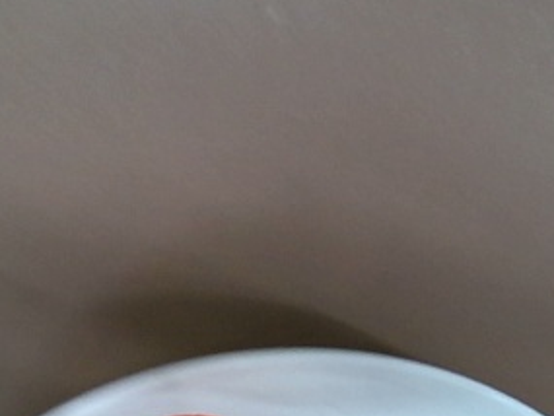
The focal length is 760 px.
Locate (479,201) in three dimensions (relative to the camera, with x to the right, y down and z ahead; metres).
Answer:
(0.054, -0.001, 0.207)

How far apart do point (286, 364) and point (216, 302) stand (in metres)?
0.037

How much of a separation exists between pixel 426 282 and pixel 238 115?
69 millimetres

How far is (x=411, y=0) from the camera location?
0.635ft

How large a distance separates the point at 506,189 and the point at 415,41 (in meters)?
0.047

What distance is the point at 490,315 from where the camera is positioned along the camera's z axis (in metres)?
0.214

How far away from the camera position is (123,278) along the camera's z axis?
0.201 m

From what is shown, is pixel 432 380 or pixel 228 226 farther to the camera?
pixel 228 226

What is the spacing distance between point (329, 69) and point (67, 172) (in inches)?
2.81

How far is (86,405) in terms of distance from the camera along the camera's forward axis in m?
0.174

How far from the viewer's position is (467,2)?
0.195 meters

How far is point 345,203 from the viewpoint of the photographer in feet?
0.666

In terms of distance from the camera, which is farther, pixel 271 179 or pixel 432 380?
pixel 271 179

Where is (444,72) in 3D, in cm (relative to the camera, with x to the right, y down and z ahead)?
(4.2, -3.3, 19.8)

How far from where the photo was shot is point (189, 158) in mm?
196

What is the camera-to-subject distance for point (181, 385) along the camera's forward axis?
0.176m

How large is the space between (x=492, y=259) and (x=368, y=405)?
0.057 m

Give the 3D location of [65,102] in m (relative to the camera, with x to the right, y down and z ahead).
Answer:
(-0.053, -0.026, 0.190)

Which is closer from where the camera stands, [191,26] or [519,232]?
[191,26]

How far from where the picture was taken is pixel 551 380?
220 mm

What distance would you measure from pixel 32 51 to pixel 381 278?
0.108 metres
